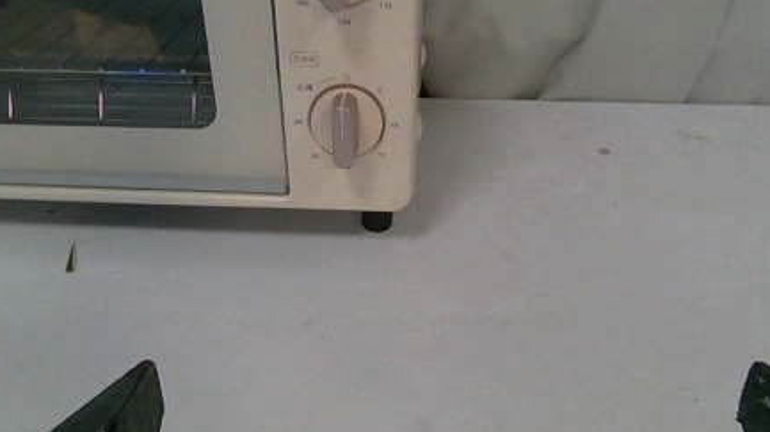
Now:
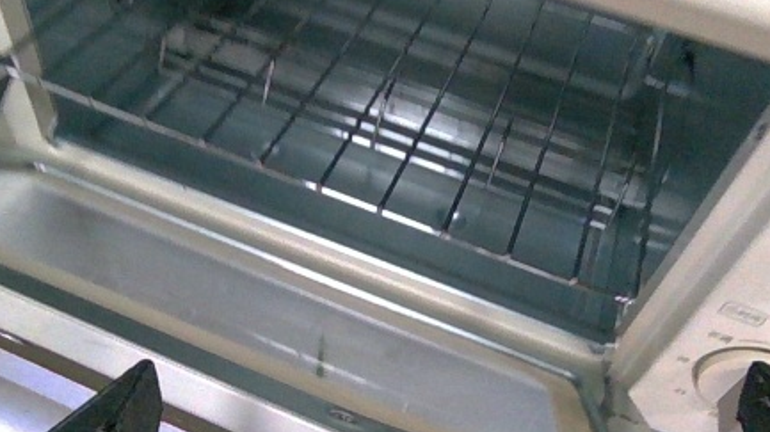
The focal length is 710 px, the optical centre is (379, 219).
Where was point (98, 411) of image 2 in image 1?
on the gripper
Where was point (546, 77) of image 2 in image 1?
hidden
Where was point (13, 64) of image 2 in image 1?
out of view
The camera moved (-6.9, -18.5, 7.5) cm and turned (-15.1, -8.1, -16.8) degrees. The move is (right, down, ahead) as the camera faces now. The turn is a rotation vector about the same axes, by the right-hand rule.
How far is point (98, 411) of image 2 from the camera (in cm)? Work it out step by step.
Same point in image 1: it moves with the camera, so can't triangulate
Depth by eye ≈ 8.5 cm
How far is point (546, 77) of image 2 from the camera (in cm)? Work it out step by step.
Same point in image 1: hidden, so can't triangulate
Depth by eye ≈ 40.1 cm
